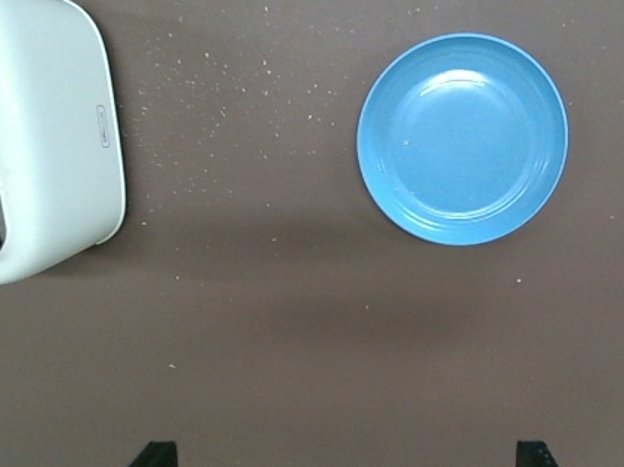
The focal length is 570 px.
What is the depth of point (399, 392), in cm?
62.8
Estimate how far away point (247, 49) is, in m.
0.536
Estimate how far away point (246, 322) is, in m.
0.604
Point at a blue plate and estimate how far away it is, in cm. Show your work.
Location: (463, 120)
Opposite edges: (462, 34), (462, 244)
Size in the image = 244 − 34 = 210 px
Actual size ≈ 19.7 cm
Depth = focal length × actual size ÷ size in the image = 570 × 19.7 ÷ 210 = 53.5 cm
